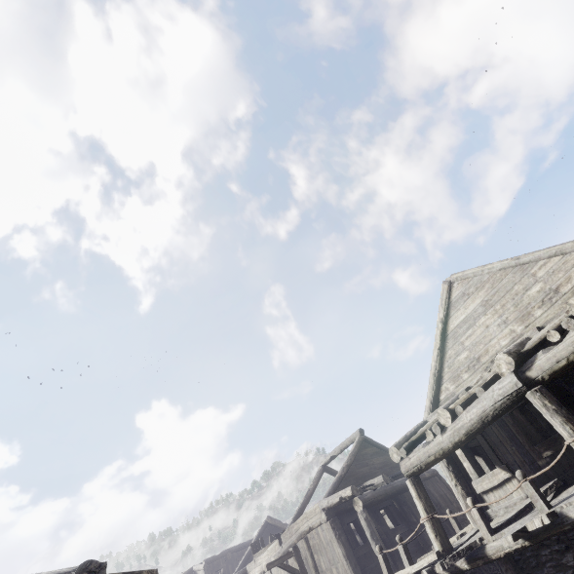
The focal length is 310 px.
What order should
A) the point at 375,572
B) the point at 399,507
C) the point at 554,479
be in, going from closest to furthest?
the point at 554,479 → the point at 375,572 → the point at 399,507

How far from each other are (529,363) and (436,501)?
1171 cm

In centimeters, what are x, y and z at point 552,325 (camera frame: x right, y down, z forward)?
(610, 89, 713)

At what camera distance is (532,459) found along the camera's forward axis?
8249 mm

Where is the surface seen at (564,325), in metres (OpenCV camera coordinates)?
(5.69, 0.80, 6.35)

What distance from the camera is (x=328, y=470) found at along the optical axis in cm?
2152

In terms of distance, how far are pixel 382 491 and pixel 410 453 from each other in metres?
6.36

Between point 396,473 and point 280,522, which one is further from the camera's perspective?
point 280,522

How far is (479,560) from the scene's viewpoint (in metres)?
6.94

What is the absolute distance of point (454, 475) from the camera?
9.76 metres

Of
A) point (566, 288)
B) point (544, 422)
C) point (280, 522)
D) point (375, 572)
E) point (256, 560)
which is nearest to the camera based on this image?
point (566, 288)

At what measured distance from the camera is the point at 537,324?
28.7 feet

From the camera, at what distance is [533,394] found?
6.55m

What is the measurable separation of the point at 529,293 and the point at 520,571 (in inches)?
292

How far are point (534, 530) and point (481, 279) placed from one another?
658cm

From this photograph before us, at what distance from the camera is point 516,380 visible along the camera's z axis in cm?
683

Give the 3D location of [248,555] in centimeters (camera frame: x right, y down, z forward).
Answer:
(-288, 2035, 2335)

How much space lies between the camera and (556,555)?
7.54 meters

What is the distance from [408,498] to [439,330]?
11.8 meters

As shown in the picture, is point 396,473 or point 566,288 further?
point 396,473

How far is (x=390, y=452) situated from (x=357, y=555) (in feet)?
24.1

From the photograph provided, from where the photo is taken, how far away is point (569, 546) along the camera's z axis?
24.2ft

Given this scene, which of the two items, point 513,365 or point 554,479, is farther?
point 554,479
